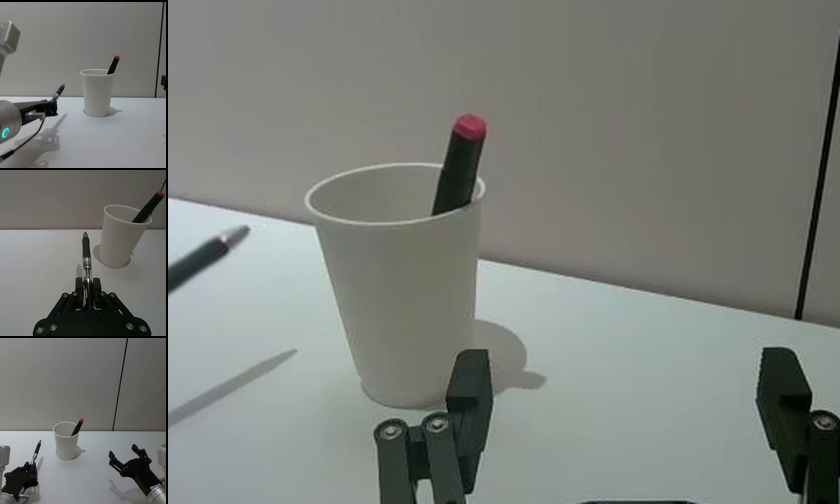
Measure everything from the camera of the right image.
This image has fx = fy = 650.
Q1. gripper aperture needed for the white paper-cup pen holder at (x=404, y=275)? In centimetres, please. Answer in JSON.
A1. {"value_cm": 6.8}

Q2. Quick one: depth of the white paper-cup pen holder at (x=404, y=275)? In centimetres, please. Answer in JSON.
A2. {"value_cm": 29.8}

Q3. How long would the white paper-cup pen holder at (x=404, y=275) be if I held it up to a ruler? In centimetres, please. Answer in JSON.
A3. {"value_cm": 13.0}

